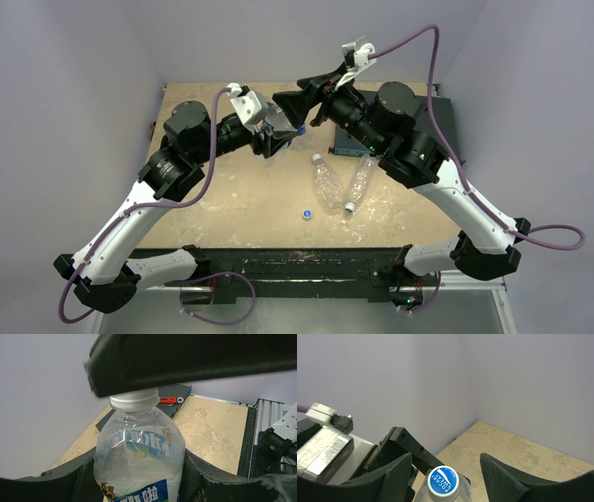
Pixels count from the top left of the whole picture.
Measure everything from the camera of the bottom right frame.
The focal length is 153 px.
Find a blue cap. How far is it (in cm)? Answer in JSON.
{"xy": [443, 482], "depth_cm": 13.5}
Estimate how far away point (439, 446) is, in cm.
92.9
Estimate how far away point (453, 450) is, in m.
0.881
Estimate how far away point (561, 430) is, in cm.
62.9
